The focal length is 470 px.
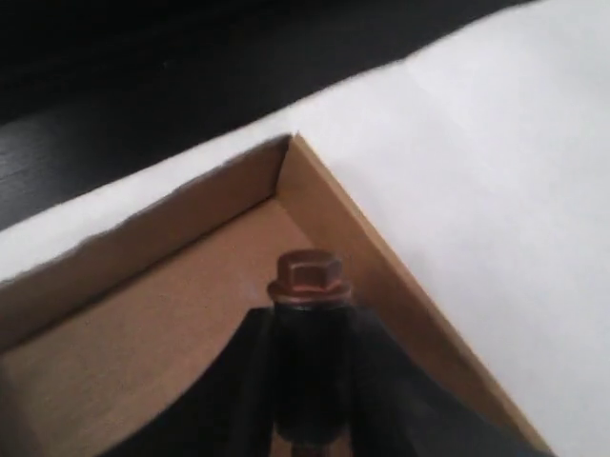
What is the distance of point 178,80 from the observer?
0.260m

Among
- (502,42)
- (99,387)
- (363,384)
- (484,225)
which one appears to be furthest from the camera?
(502,42)

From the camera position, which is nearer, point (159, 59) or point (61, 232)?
point (61, 232)

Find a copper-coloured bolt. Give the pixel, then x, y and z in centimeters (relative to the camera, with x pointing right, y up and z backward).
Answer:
[305,271], at (0.0, -1.4, -10.4)

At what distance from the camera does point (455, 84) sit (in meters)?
0.282

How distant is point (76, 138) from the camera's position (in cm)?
23.7

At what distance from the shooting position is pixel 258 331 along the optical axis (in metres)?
0.098

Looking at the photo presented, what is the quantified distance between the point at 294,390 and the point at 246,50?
0.221 metres

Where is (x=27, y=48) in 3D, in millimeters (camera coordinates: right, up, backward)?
(-150, 86, -256)

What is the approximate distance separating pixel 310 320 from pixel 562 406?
173 mm

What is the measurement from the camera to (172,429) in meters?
0.067

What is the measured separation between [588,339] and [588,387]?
0.022 meters

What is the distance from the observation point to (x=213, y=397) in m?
0.076

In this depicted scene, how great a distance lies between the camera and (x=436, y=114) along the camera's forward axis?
0.272 meters

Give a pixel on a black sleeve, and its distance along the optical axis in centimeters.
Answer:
(305, 366), 10.1 centimeters

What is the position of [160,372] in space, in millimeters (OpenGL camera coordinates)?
(-60, -68, -196)

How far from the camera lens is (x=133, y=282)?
0.687 feet

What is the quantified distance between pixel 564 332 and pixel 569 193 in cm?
7.7
